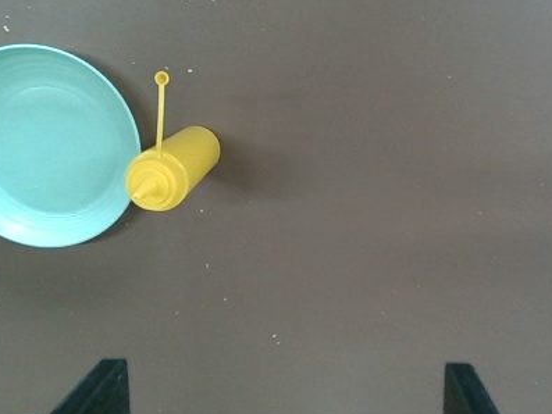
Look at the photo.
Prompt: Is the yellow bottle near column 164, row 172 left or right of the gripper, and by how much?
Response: 10.6 cm left, roughly.

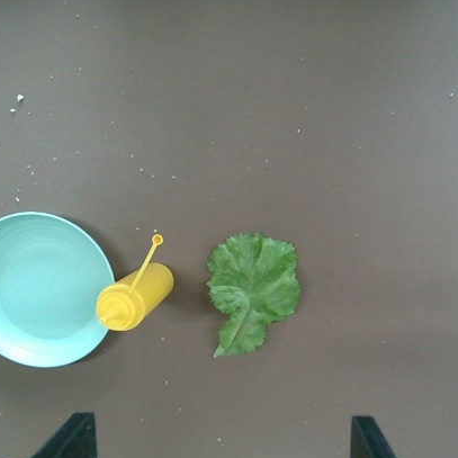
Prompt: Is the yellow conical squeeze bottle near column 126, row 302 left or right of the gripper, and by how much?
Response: 10.9 cm left, roughly.

